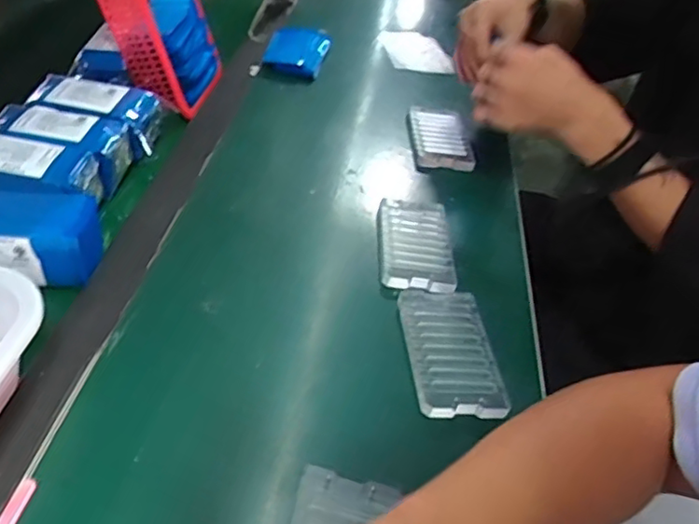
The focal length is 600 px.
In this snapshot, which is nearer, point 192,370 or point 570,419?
point 570,419

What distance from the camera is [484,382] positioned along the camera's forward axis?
19.08 inches

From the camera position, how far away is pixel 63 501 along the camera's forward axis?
36.7 cm

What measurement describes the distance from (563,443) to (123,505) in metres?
0.272

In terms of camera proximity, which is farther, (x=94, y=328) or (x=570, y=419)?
(x=94, y=328)

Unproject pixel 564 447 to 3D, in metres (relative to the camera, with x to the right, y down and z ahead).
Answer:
(0.125, 0.108, 0.362)

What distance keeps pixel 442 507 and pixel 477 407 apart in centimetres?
16.0

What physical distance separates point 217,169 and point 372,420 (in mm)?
341

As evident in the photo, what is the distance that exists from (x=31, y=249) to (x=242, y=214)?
202mm

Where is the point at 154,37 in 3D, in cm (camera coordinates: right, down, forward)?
(-21.7, -24.9, 66.1)

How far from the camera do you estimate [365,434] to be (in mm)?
447

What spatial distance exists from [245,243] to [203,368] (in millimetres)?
151

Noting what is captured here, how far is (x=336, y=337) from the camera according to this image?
1.676 ft

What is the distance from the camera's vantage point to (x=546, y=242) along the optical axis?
693 millimetres

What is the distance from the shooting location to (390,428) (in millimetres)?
455

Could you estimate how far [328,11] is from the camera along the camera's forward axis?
1063mm

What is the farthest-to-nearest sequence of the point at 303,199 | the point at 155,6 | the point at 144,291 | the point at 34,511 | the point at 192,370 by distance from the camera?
the point at 155,6, the point at 303,199, the point at 144,291, the point at 192,370, the point at 34,511

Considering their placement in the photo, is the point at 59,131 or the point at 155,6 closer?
the point at 59,131

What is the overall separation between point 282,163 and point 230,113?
14.8 centimetres

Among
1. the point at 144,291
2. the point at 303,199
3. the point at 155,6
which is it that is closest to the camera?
the point at 144,291

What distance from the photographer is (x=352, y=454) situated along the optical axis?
42.7 cm

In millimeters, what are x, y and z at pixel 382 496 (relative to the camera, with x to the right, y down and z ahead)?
(21, 155, 400)

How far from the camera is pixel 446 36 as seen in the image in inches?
41.83
